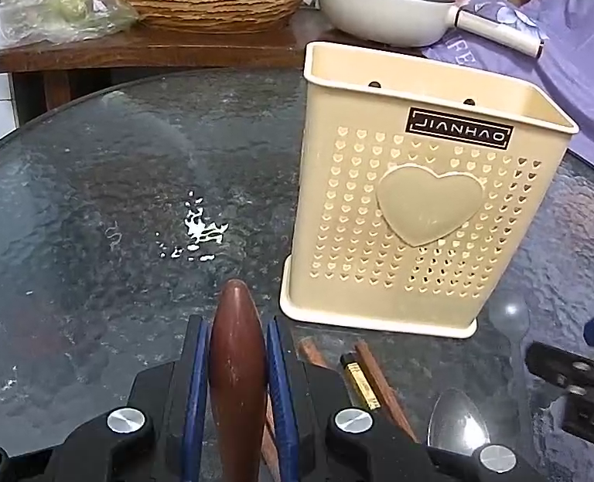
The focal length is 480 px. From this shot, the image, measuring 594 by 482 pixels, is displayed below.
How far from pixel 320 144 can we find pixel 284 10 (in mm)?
703

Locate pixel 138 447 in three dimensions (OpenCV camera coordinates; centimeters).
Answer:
(-2.5, 3.5, 7.2)

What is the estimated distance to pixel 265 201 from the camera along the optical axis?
399 mm

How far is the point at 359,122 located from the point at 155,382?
15.8cm

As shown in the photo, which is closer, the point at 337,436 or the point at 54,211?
the point at 337,436

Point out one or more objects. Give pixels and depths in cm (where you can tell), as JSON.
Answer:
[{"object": "cream perforated utensil holder", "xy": [430, 188], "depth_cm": 23.1}, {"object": "pale translucent spoon", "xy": [515, 319], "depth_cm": 32.4}, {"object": "white pan", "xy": [391, 6], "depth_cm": 76.2}, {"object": "steel spoon", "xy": [457, 423], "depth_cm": 25.2}, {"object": "round glass table", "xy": [51, 249]}]

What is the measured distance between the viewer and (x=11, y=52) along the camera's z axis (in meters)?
0.660

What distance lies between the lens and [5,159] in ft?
1.303

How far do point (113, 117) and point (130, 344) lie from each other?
320 millimetres

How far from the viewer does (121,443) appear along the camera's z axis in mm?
70

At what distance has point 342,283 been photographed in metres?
0.282

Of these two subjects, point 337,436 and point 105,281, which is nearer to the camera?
point 337,436

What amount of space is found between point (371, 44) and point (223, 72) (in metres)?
0.348

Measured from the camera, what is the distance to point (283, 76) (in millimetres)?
649

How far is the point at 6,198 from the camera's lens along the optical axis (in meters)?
0.351

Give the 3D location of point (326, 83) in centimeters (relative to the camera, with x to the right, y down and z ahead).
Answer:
(1.4, -6.9, 20.1)

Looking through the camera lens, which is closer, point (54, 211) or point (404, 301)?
point (404, 301)

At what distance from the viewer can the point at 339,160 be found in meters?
0.227
